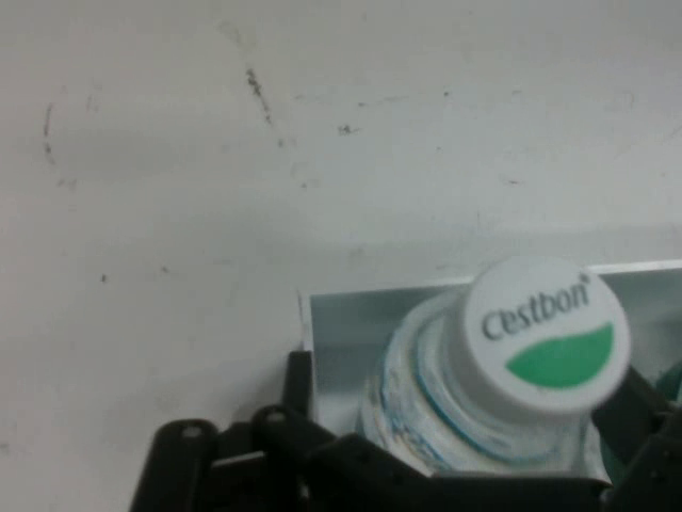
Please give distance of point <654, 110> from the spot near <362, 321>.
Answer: About 23.0 cm
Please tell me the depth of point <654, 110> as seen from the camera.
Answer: About 37.9 cm
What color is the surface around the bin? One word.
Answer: White
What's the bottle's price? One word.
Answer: Unknown
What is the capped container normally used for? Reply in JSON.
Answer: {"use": "holding drinking water"}
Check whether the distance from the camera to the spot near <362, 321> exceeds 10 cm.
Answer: Yes
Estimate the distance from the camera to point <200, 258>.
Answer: About 33.8 cm
